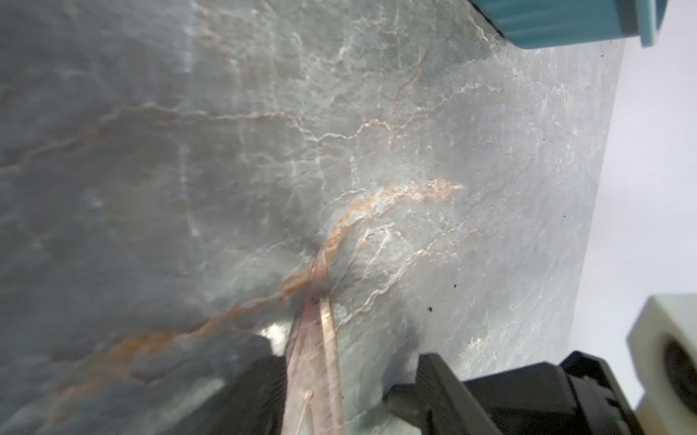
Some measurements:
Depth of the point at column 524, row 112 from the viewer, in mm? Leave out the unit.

216

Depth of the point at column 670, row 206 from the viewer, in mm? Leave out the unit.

471

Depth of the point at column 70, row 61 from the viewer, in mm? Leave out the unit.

54

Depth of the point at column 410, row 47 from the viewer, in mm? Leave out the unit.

119

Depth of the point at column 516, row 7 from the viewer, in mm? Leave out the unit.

130

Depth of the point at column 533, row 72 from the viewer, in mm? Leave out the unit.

216

